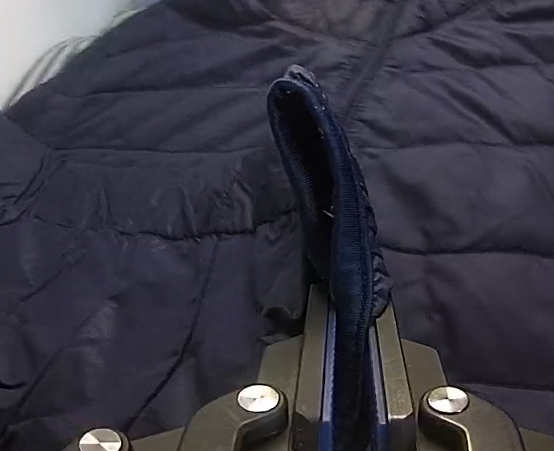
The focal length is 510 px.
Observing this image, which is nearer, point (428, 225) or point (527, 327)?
point (527, 327)

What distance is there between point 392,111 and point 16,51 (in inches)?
18.31

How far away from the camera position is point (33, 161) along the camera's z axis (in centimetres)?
34.9

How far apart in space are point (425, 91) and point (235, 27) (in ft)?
0.579

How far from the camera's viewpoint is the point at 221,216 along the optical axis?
9.65 inches

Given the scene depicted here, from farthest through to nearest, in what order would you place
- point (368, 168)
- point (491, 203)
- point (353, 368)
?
point (368, 168) → point (491, 203) → point (353, 368)

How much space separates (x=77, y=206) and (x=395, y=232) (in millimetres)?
194

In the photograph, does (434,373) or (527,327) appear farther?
(527,327)

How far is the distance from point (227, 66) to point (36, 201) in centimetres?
16.0

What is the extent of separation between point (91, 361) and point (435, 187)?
170mm

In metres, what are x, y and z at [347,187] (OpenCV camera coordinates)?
(0.015, -0.008, 0.106)

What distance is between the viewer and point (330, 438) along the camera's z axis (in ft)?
0.246

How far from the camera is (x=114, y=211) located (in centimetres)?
27.6

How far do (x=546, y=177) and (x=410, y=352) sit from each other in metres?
0.129

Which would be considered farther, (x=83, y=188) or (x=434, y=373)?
(x=83, y=188)

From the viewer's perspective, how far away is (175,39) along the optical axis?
38.0 cm

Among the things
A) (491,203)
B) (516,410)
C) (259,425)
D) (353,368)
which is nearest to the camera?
(259,425)

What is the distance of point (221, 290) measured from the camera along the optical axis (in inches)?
8.44

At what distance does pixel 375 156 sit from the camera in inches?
8.93

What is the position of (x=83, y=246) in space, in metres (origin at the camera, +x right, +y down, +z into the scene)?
(-0.107, 0.014, 0.267)

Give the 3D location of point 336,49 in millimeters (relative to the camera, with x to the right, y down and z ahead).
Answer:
(36, -108, 298)

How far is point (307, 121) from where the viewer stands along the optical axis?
11.1cm

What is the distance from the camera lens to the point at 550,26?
22.8cm
